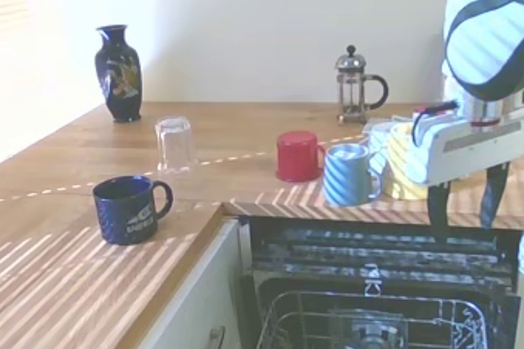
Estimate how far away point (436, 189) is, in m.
0.775
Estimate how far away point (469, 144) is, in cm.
76.4
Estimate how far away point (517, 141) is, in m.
0.807
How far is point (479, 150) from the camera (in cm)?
77.7
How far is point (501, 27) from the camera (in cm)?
57.8
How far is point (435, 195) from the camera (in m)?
0.786
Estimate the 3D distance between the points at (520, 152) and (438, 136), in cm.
15.8
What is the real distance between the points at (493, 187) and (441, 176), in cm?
11.7
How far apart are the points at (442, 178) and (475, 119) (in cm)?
8.1
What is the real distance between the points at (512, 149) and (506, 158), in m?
0.015
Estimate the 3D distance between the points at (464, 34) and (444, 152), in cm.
17.9
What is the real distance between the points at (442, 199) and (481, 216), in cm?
11.3
